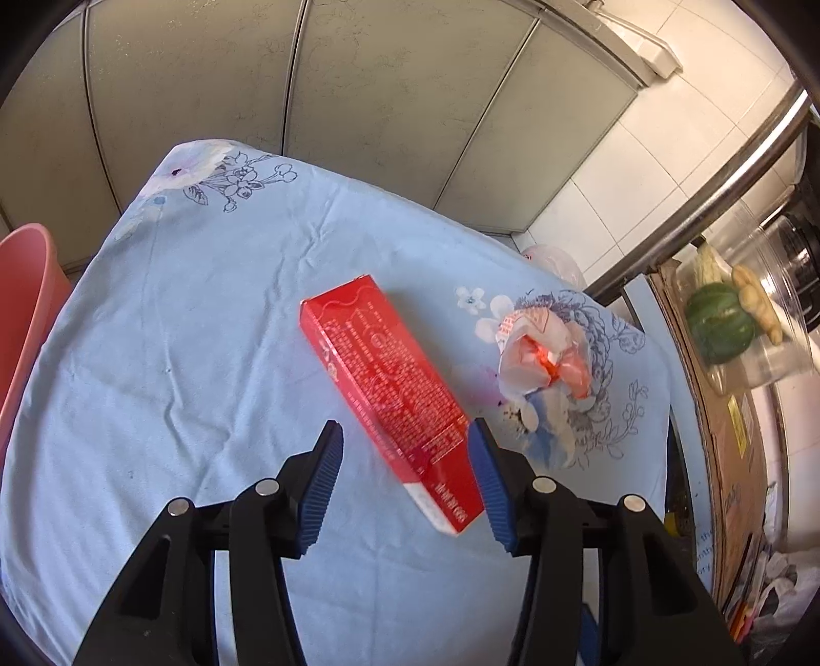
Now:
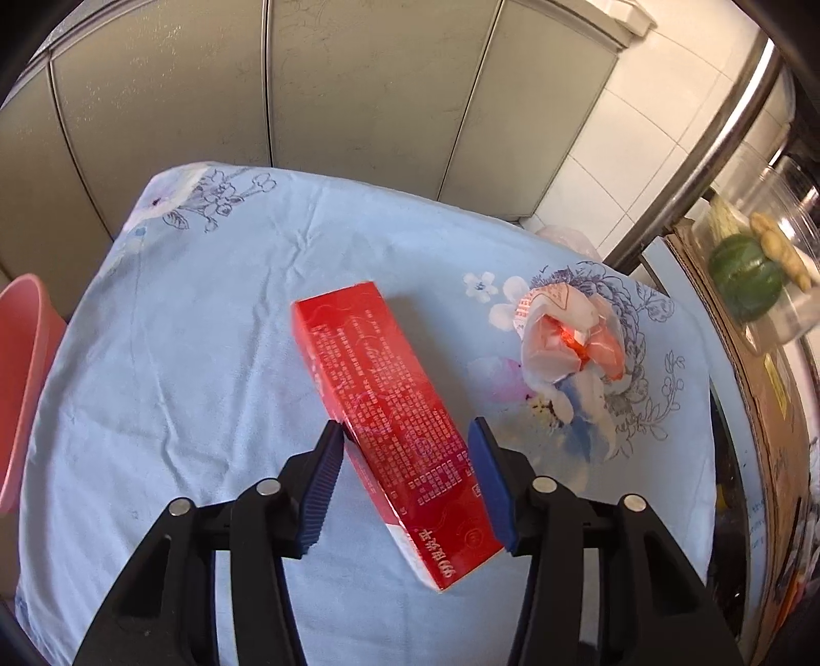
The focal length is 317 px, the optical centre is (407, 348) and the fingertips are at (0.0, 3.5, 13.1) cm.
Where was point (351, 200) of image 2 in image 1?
[366, 203]
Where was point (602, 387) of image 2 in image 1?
[568, 403]
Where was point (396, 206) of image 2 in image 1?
[406, 215]
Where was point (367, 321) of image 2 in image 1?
[371, 312]
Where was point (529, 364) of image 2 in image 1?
[505, 375]
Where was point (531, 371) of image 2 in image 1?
[506, 381]
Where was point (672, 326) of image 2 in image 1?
[641, 358]
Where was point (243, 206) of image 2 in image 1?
[263, 192]
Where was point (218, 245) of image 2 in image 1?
[236, 226]
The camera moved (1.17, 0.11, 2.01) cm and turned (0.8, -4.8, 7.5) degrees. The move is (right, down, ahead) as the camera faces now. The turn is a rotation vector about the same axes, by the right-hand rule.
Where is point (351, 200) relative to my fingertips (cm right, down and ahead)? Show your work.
Same point in image 1: (366, 203)
Lens distortion: small
Corrected for the turn = (366, 203) rotated by (-0.8, 4.8, -7.5) degrees = (375, 214)
Shift in x = 375 - 351 = 24 px
Pixels from centre = 375 - 407 = -32 px
Depth = (focal length * move right - pixels from centre * move ahead) / shift = (317 * 1.17 - (-32) * 2.01) / 24 = (370.89 - (-64.32)) / 24 = 435.21 / 24 = 18.1 cm
Right of the camera ~ -3.5 cm
Down from the camera ~ -9.3 cm
From the fingertips = (right, down, depth) - fingertips = (-3.5, -9.3, 18.1) - (0.0, 3.5, 13.1) = (-3.5, -12.8, 5.0) cm
Would the fingertips close on that exact spot? no
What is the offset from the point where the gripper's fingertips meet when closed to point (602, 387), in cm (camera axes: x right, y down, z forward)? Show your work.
Same point in image 1: (568, 403)
Lens distortion: too large to triangulate
Estimated depth ~ 17.6 cm
Right of the camera ~ 12.6 cm
Down from the camera ~ 2.5 cm
From the fingertips = (right, down, depth) - fingertips = (12.6, 2.5, 17.6) - (0.0, 3.5, 13.1) = (12.6, -1.0, 4.5) cm
Would the fingertips close on that exact spot? no
